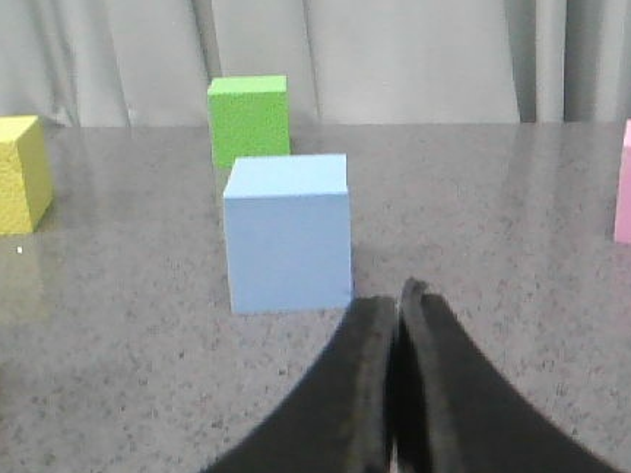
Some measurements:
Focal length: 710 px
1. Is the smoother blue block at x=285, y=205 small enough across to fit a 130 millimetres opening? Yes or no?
Yes.
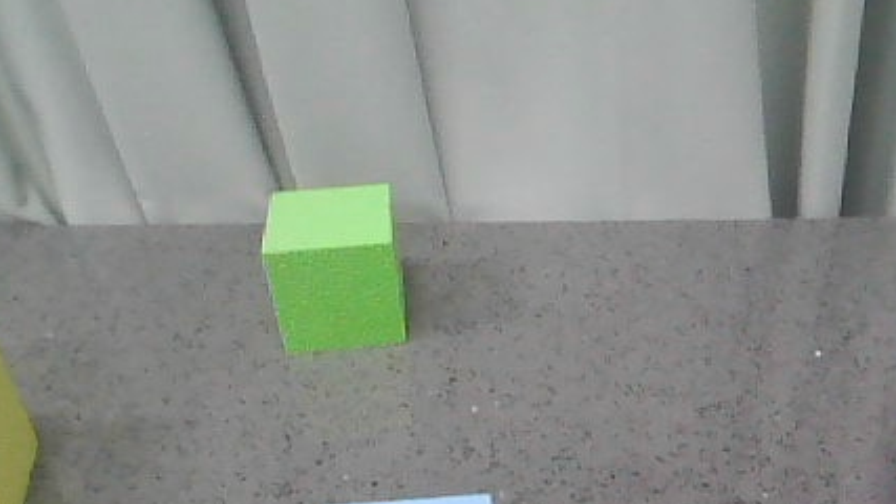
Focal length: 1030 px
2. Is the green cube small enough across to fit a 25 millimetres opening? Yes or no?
No.
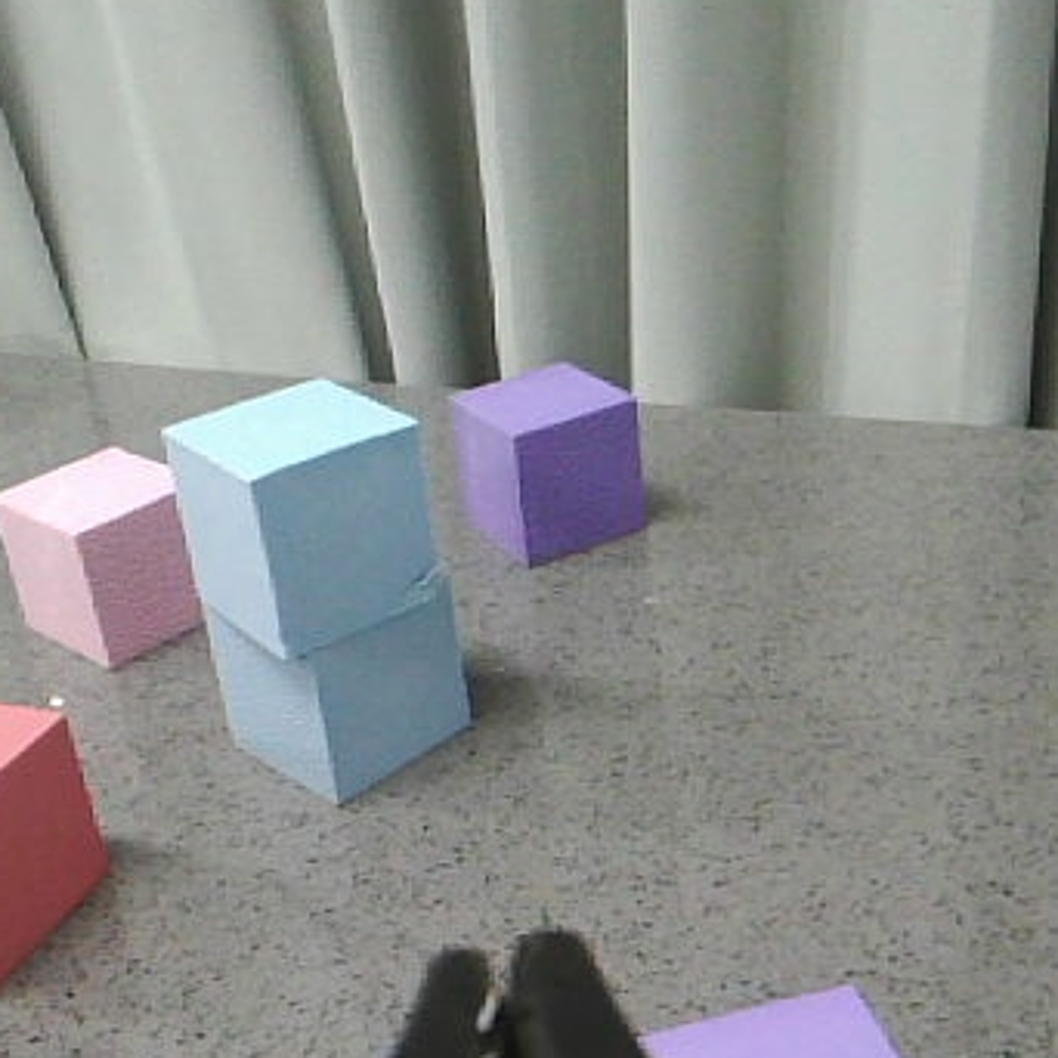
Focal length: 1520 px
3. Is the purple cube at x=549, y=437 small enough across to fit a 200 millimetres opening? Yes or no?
Yes.
